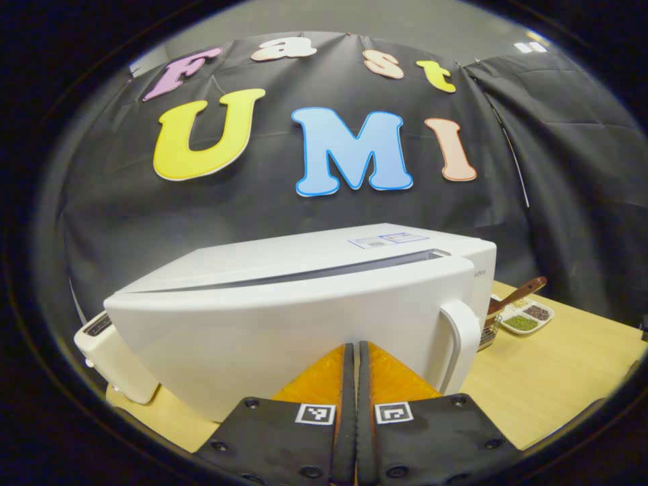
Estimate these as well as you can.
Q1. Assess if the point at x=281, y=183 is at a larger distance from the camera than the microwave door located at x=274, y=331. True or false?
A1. True

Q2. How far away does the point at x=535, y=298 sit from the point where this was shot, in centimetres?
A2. 38.0cm

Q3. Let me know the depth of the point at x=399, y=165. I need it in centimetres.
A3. 62.1cm

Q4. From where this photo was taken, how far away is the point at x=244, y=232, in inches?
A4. 21.0in

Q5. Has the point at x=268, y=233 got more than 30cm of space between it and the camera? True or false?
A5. True

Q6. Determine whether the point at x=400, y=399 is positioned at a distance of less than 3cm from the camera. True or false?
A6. False

